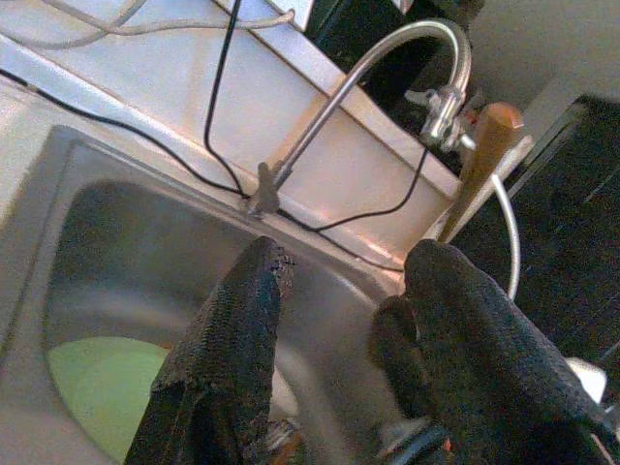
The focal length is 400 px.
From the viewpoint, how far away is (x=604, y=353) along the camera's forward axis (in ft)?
1.565

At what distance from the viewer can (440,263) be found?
0.087 m

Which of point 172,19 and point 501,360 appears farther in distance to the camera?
point 172,19

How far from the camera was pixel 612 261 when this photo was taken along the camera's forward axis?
1.647 feet

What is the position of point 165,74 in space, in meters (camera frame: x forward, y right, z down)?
(0.487, -0.184, -0.201)

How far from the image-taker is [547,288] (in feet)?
1.778

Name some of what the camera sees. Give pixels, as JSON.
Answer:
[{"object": "wooden handle", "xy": [480, 160]}]

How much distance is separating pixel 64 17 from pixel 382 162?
1.590ft

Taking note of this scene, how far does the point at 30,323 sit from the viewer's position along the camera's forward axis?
0.212 m

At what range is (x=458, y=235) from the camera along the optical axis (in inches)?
25.90

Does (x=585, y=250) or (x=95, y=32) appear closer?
(x=95, y=32)

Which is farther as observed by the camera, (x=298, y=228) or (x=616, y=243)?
(x=298, y=228)

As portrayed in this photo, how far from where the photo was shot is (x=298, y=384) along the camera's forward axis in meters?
0.633

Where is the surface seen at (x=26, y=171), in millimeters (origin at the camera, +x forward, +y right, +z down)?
(319, -235, -51)

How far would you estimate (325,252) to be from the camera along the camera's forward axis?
67.5 centimetres

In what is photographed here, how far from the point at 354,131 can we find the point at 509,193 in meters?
0.273

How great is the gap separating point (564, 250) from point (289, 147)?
1.400 feet

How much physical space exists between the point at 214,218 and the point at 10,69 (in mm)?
269
